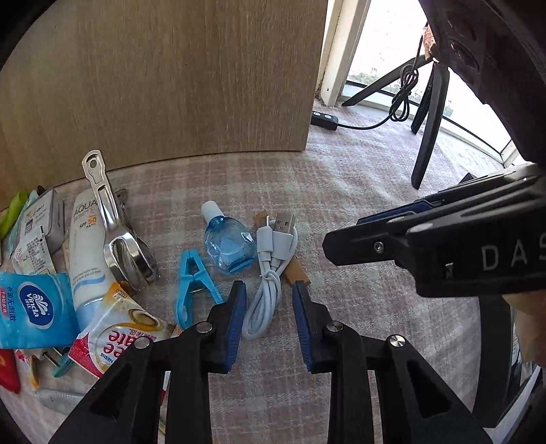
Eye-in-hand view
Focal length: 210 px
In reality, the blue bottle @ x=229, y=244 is 29 mm wide.
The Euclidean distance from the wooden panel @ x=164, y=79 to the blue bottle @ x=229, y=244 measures 141 mm.
